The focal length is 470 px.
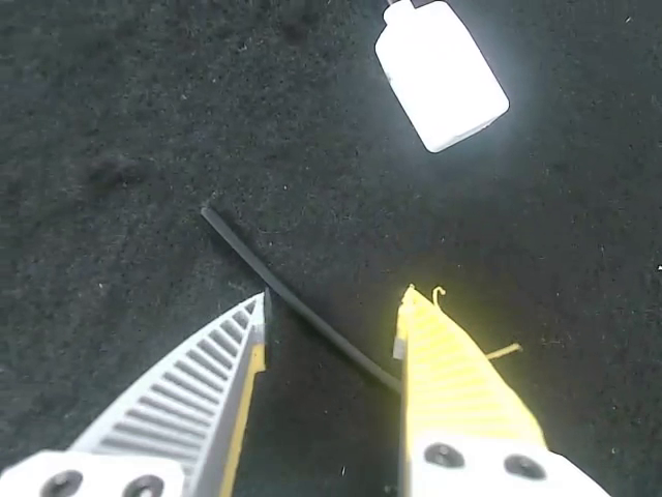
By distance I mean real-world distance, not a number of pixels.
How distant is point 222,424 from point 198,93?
0.360 ft

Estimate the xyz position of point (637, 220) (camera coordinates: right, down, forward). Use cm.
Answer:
(13.2, -0.9, 19.6)

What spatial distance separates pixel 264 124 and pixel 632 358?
165 mm

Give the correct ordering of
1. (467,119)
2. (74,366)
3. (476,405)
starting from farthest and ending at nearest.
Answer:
(467,119) → (74,366) → (476,405)

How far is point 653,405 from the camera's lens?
0.591 feet

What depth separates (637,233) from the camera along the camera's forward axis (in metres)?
0.19

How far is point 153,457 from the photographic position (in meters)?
0.08

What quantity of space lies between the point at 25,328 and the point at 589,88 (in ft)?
0.75

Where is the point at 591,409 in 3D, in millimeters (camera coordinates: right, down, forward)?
(100, 62, 173)

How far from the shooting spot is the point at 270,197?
0.16 m

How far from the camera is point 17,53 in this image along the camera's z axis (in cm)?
14.6

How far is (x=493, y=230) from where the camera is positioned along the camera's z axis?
6.99 inches

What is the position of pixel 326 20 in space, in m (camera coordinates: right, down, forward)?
(0.003, -0.082, 0.176)

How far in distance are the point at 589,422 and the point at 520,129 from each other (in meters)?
0.11

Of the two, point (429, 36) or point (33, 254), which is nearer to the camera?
point (33, 254)

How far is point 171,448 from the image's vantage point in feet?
0.27

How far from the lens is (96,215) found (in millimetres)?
143

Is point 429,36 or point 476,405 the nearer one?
point 476,405

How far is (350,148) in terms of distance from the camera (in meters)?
0.17

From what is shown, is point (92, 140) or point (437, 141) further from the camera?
point (437, 141)

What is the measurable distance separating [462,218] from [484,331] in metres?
0.04

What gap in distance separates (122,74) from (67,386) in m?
0.10

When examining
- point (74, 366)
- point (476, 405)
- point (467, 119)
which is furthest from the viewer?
point (467, 119)
